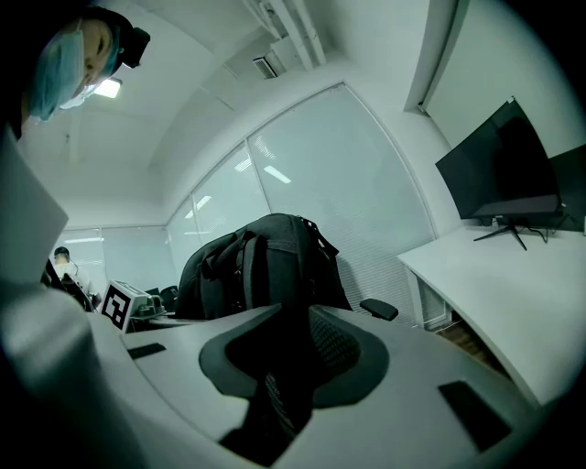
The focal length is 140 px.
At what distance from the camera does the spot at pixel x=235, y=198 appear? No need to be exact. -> Roughly 57in.
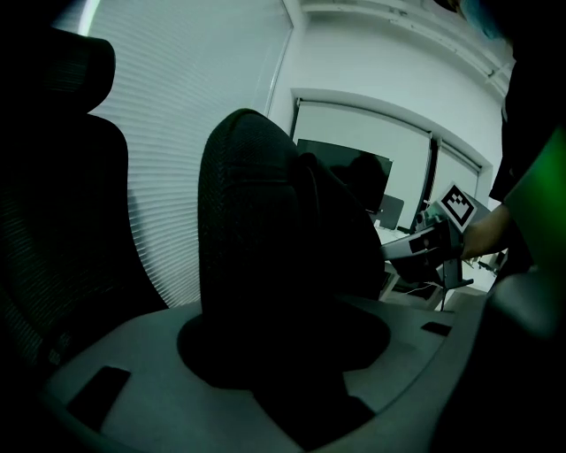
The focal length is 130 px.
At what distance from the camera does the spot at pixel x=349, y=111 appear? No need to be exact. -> Roughly 38in.
